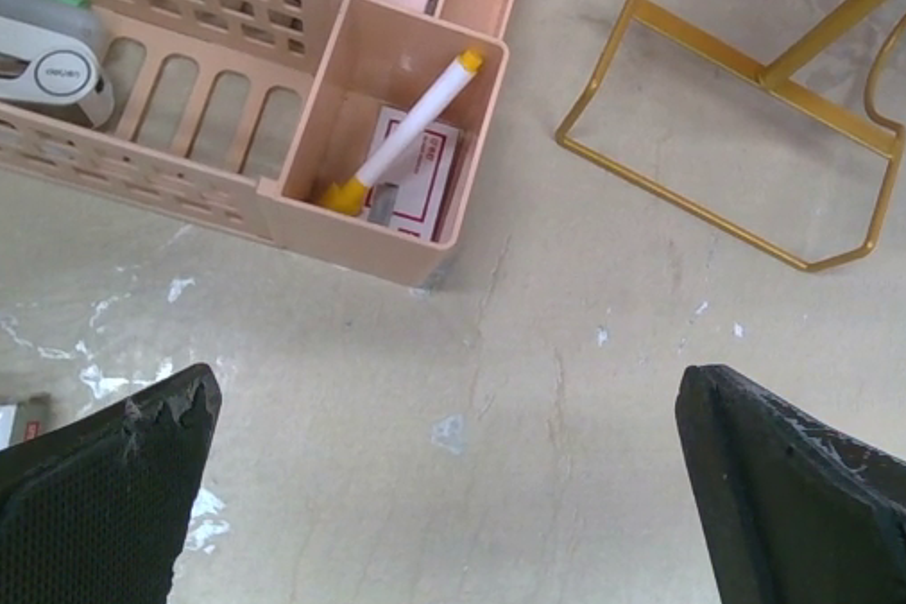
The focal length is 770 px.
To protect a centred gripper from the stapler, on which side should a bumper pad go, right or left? left
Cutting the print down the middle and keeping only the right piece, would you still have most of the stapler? no
